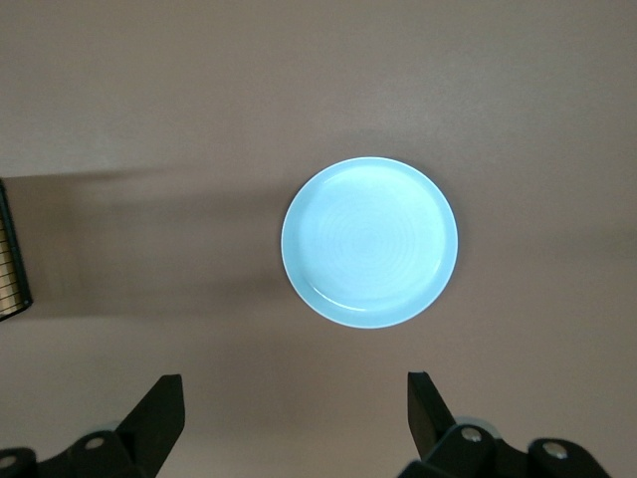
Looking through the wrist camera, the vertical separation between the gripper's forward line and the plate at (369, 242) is 1.1 inches up.
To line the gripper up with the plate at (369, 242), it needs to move 2.6 inches right.
